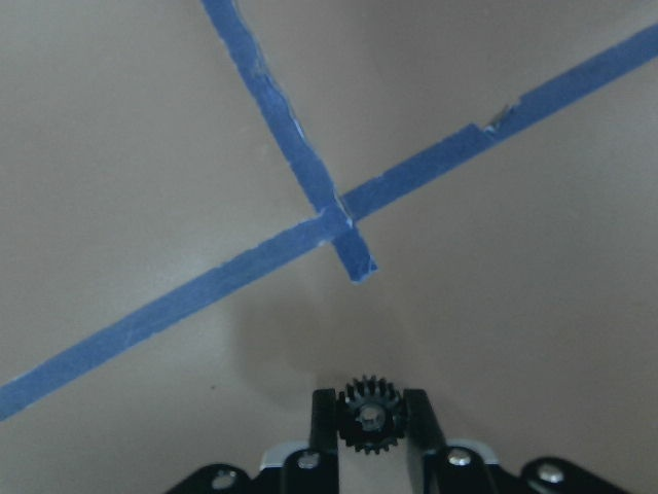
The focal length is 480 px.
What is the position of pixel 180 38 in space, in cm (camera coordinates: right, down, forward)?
(-4.7, -6.5, 14.8)

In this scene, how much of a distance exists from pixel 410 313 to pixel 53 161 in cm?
12.5

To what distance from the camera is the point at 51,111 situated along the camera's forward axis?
14.8 cm

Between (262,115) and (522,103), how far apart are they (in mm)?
84

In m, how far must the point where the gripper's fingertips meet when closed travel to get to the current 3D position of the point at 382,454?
0.01

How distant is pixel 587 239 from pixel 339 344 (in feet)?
0.30

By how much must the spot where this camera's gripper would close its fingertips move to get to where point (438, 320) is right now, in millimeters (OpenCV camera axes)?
(24, -33, 1)

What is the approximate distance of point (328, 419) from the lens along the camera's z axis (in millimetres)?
135

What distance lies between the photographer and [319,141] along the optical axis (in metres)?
0.15

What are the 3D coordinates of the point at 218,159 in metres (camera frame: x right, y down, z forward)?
(-0.036, -0.029, 0.152)

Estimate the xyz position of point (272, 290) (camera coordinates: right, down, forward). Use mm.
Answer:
(-19, 14, 157)

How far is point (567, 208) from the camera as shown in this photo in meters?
0.16

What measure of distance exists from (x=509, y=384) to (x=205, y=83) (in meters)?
0.14

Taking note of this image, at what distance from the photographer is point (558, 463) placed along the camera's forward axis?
10.9cm

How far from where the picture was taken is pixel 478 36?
0.498 feet

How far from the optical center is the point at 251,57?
0.15m

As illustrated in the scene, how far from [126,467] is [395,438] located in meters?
0.10

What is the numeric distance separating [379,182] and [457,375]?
71 mm

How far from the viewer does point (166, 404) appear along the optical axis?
160mm

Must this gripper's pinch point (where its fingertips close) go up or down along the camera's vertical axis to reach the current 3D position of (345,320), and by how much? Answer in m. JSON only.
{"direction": "up", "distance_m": 0.033}

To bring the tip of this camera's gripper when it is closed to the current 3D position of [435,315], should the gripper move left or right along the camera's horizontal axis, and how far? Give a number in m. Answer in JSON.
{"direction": "right", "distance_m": 0.023}

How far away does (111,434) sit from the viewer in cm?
16.0
